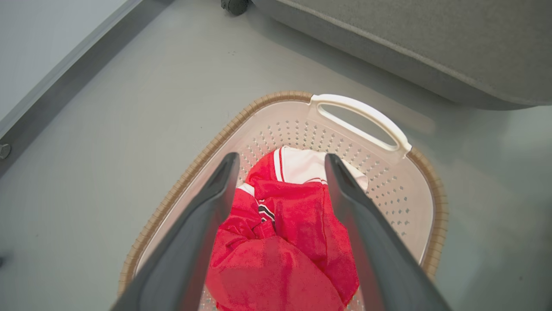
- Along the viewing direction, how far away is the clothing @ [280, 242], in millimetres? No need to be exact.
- 234 millimeters
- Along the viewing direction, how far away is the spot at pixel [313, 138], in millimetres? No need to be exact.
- 296 millimeters
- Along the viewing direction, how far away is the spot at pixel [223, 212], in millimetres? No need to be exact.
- 84 millimeters
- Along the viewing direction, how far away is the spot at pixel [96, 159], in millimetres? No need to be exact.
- 405 millimeters
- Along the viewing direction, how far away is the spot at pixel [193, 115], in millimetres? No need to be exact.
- 420 millimeters
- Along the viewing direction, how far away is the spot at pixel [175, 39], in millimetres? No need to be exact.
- 496 millimeters
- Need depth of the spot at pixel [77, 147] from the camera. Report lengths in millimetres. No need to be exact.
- 417 millimeters
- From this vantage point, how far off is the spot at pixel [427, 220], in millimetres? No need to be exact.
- 198 millimeters
